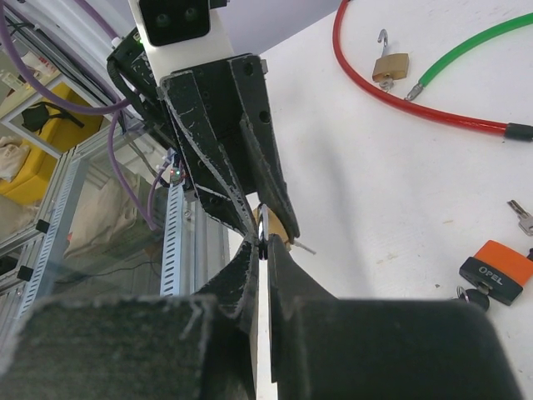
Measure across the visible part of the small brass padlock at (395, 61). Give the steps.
Real span ≈ 4.4 cm
Opposite edges: (379, 59), (408, 63)
Apparent span = √((408 − 379)² + (63 − 59)²) = 29 px
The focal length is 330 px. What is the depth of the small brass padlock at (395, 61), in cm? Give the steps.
Depth = focal length × real span ÷ apparent span = 330 × 4.4 ÷ 29 = 50.1 cm
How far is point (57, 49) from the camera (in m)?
0.672
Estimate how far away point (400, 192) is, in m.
0.385
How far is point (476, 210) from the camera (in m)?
0.334
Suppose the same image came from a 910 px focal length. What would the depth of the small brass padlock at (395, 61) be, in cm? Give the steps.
Depth = focal length × real span ÷ apparent span = 910 × 4.4 ÷ 29 = 138.1 cm
